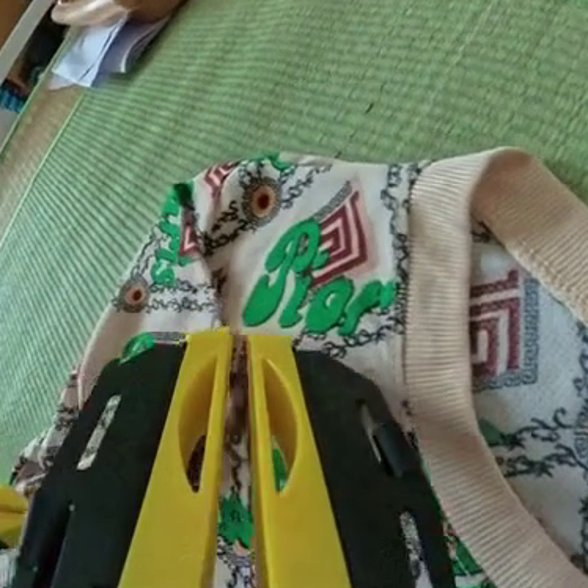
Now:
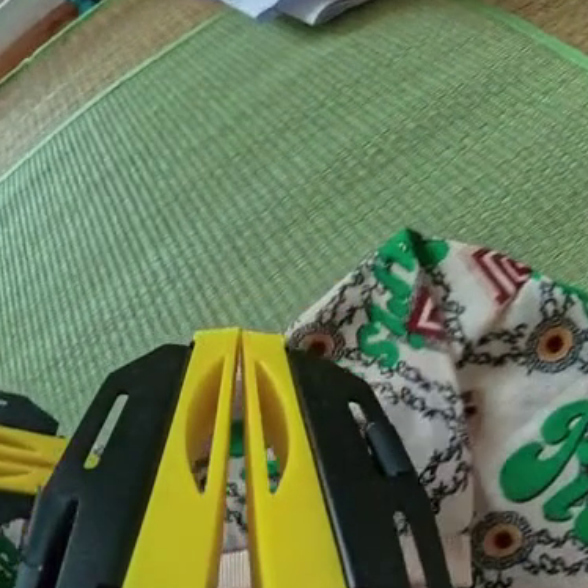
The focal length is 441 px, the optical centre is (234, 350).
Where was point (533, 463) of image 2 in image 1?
[265, 292]
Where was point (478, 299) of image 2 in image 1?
[205, 203]
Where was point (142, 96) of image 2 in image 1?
[48, 179]
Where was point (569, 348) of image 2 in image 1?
[274, 197]
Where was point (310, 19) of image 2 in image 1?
[122, 68]
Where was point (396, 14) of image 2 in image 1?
[175, 31]
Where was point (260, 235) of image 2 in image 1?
[111, 236]
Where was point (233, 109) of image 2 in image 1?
[93, 160]
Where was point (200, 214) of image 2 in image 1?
[83, 241]
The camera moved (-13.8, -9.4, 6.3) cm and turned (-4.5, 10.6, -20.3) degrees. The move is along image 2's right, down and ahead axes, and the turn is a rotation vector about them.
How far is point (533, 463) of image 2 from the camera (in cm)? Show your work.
Same point in image 1: (265, 292)
Lens distortion: too large to triangulate
Depth ≈ 15.7 cm
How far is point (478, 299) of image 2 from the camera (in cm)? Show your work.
Same point in image 1: (205, 203)
Lens distortion: too large to triangulate
Depth ≈ 18.1 cm
